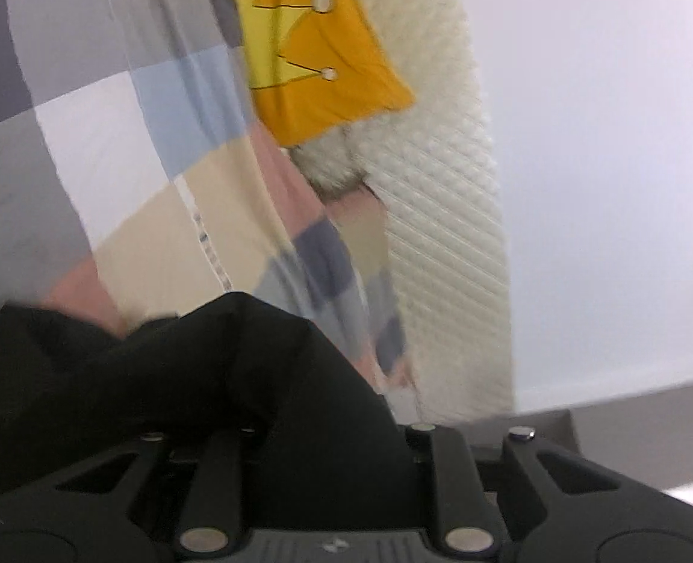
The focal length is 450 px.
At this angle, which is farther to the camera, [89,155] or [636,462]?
[636,462]

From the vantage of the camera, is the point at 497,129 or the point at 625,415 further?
the point at 625,415

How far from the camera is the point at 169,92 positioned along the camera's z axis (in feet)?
1.762

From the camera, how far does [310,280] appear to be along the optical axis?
906 mm

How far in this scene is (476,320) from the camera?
1.329 meters

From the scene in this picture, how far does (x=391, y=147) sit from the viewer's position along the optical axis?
1074mm

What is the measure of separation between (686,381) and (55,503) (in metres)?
2.027

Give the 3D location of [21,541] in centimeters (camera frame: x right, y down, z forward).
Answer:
(-5.0, 4.0, 4.7)

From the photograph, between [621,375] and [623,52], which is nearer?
[623,52]

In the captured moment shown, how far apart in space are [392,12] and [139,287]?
833 millimetres

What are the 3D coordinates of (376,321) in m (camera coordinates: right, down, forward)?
(0.079, 0.104, 1.194)

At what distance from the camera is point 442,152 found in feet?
3.539

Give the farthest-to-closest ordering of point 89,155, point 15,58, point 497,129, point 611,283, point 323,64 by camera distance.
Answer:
point 611,283 > point 497,129 > point 323,64 > point 89,155 > point 15,58

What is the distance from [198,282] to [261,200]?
24.9 centimetres

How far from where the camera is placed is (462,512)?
0.066 m

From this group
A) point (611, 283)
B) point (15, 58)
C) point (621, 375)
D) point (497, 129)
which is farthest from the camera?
point (621, 375)

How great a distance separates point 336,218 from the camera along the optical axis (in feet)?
3.431

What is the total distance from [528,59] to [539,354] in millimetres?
982

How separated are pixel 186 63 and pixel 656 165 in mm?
1265

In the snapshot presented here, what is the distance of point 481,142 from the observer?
3.493 feet

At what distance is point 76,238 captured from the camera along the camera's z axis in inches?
14.19

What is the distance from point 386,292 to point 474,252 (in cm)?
27.2

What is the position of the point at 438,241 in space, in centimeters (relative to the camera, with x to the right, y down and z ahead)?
(24.8, -11.0, 120.5)
